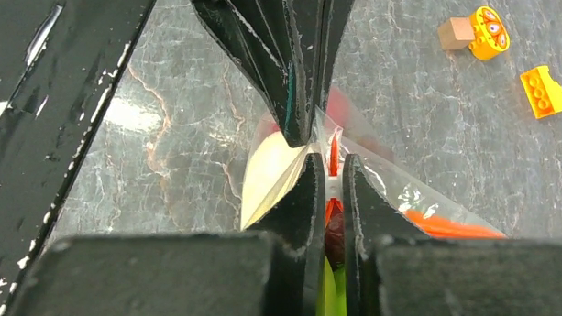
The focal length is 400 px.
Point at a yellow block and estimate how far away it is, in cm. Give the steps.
Pixel: (549, 102)
Endpoints: (536, 67), (555, 113)
Apparent size = sqrt((555 - 536)^2 + (113 - 67)^2) = 50 px
Actual size ≈ 6.4 cm
Distance from the camera = focal length * actual size / apparent size = 400 * 6.4 / 50 = 51.2 cm
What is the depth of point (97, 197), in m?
0.318
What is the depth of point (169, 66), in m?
0.369
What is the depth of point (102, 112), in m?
0.336
